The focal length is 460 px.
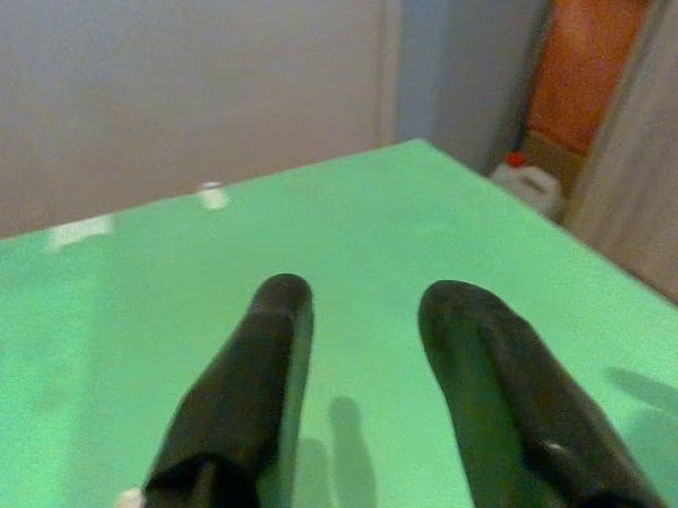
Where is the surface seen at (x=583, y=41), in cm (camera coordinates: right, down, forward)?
(43.0, -37.4, 79.9)

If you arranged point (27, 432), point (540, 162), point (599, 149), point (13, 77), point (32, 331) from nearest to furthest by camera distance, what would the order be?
point (27, 432)
point (32, 331)
point (13, 77)
point (599, 149)
point (540, 162)

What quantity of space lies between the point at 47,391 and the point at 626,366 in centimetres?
34.3

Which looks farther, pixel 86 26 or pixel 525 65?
pixel 525 65

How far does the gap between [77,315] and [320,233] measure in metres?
0.18

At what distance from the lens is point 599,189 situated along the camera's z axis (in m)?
0.78

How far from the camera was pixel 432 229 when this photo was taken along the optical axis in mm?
373

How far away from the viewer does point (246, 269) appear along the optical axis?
0.34 metres

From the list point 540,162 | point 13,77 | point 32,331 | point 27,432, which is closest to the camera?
point 27,432

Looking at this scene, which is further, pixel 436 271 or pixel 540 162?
pixel 540 162

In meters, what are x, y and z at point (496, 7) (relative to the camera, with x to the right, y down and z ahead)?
(0.301, -0.471, 0.869)

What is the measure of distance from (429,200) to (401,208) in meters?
0.03

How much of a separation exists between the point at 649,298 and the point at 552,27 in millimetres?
729

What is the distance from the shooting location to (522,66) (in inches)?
38.43

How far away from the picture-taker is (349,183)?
0.43 metres

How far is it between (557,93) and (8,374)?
0.95m

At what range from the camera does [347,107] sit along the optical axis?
0.87 meters

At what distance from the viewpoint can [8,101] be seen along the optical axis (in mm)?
627

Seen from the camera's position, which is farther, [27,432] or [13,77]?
[13,77]

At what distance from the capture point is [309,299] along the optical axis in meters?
0.10

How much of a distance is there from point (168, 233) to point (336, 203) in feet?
0.47

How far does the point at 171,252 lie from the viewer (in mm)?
358

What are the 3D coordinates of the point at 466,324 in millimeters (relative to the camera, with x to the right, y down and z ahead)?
(22, 12, 79)
